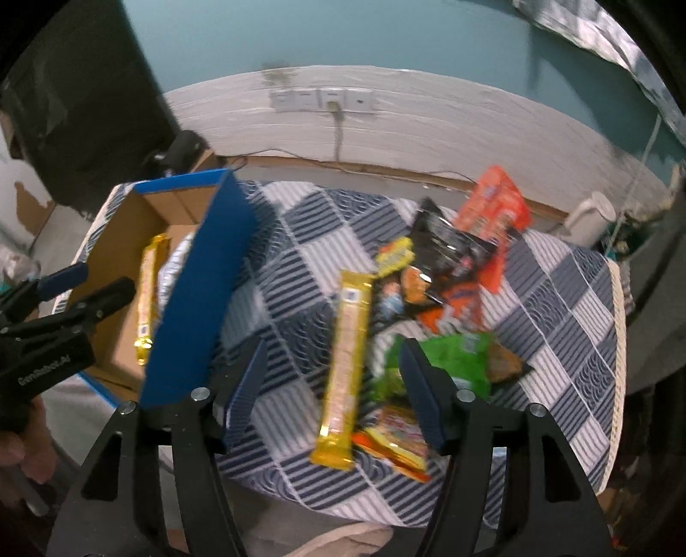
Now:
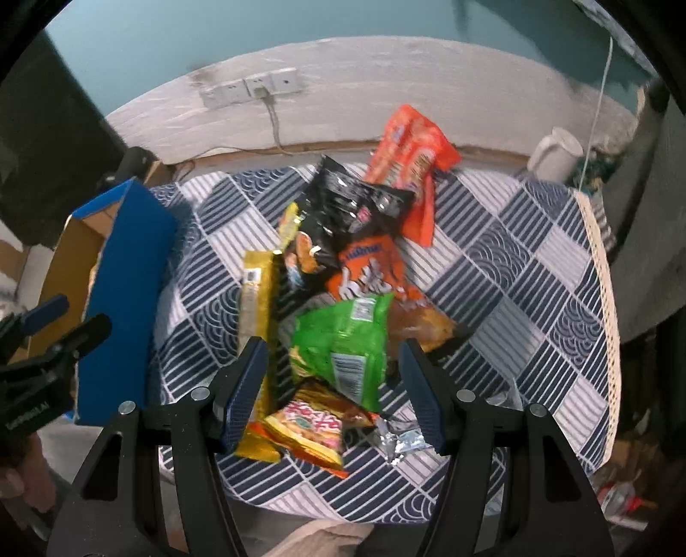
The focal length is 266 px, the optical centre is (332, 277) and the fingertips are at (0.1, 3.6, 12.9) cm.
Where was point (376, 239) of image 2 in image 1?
[472, 285]
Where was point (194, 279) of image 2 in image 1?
[282, 286]
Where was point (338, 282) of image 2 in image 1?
[436, 316]
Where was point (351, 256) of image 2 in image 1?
[454, 296]
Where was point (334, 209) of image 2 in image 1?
[432, 249]
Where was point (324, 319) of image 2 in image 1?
[437, 348]
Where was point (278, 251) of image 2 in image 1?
[373, 276]
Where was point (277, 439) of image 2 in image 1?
[375, 448]
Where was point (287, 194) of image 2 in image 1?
[382, 222]
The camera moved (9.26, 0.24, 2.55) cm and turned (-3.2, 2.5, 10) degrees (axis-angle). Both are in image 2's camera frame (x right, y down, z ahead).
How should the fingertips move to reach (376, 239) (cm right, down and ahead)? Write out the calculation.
Match in image 1: (472, 285)
Lens distortion: too large to triangulate
Depth ≈ 22.1 cm
Right of the camera = (x - centre x) × depth / focal length = (376 - 332) × 22.1 / 266 = 3.7 cm
Down from the camera = (y - centre y) × depth / focal length = (239 - 277) × 22.1 / 266 = -3.2 cm
From the fingertips = (right, down, depth) - fingertips = (3.7, -3.2, 22.1) - (0.1, 3.6, 12.9) = (3.6, -6.8, 9.2) cm
Is that point where the fingertips would close? no
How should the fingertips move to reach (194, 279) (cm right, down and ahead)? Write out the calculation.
Match in image 1: (282, 286)
Lens distortion: too large to triangulate
Depth ≈ 29.0 cm
Right of the camera ≈ -16.6 cm
Down from the camera ≈ 0.2 cm
From the fingertips = (right, down, depth) - fingertips = (-16.6, 0.2, 29.0) - (0.1, 3.6, 12.9) = (-16.7, -3.4, 16.1) cm
Is that point where the fingertips would close? no
